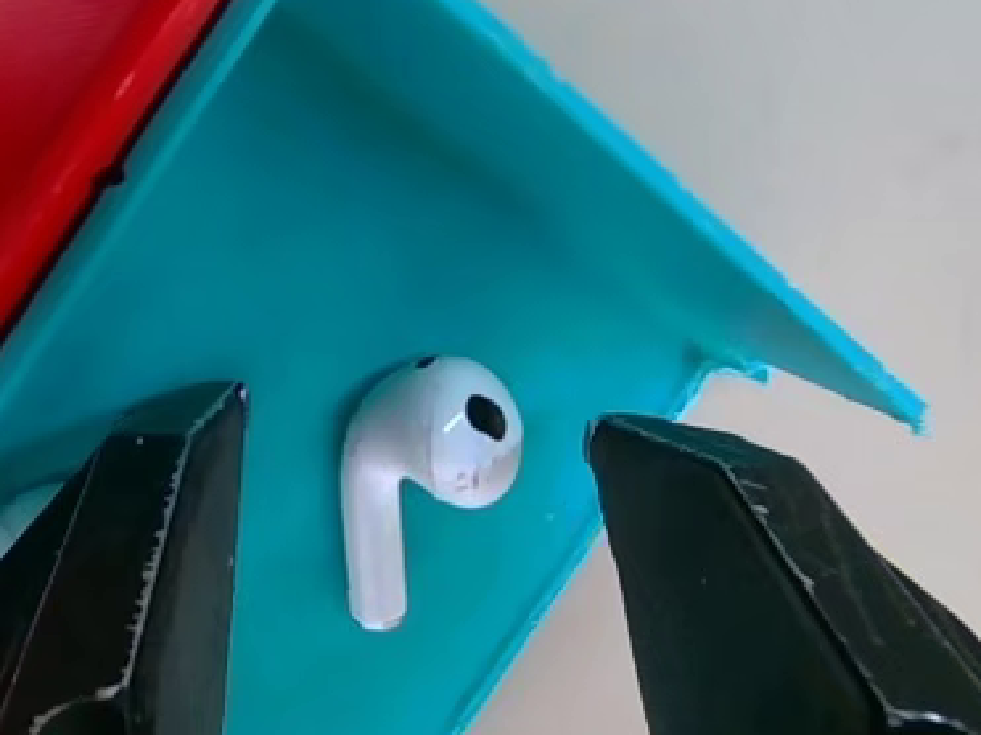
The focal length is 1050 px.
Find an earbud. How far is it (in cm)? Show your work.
Position in the image: (408, 471)
Opposite edges: (345, 554), (493, 375)
Span in pixels = √((493 − 345)² + (554 − 375)²) = 232 px
Real span ≈ 2.6 cm
Depth = focal length × real span / span in pixels = 1050 × 2.6 / 232 = 11.8 cm
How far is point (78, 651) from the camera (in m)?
0.063
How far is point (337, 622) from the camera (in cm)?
12.2
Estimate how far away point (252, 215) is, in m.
0.103
